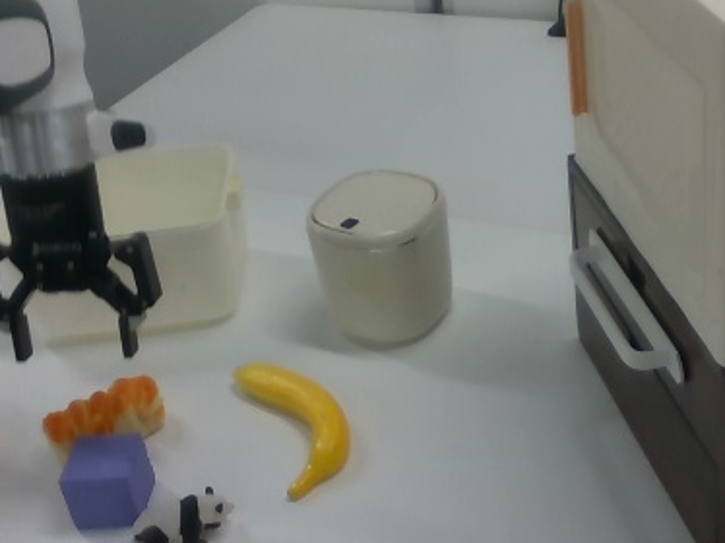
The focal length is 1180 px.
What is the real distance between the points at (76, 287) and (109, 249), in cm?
4.3
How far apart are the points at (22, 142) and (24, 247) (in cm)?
10.3
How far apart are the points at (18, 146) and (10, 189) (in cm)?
4.1
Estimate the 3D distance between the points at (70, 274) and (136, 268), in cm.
5.4
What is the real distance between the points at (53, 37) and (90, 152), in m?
0.10
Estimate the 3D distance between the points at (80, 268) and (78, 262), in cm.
0.5
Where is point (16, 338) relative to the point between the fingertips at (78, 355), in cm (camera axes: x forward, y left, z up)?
-1.3, 4.9, 1.6
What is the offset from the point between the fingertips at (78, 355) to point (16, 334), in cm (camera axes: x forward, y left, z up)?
-1.4, 4.8, 1.9
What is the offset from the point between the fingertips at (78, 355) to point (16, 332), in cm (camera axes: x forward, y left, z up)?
-1.5, 4.8, 2.1
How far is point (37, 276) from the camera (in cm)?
96.2
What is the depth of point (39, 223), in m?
0.93
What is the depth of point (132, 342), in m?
0.99
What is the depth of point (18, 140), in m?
0.90
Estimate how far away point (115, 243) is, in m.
0.96
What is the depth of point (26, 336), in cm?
100.4
